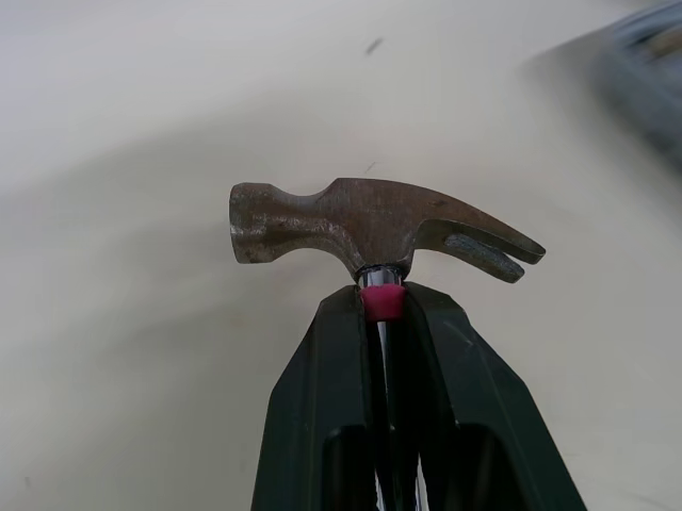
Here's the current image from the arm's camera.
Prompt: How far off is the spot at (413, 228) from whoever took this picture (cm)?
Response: Roughly 10.1cm from the viewpoint.

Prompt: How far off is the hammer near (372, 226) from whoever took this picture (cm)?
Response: Roughly 10.1cm from the viewpoint.

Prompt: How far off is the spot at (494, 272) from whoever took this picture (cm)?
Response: Roughly 10.8cm from the viewpoint.

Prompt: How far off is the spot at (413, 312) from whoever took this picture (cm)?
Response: Roughly 7.9cm from the viewpoint.

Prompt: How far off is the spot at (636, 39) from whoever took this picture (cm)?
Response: Roughly 17.6cm from the viewpoint.

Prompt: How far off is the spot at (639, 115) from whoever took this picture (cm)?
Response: Roughly 17.1cm from the viewpoint.

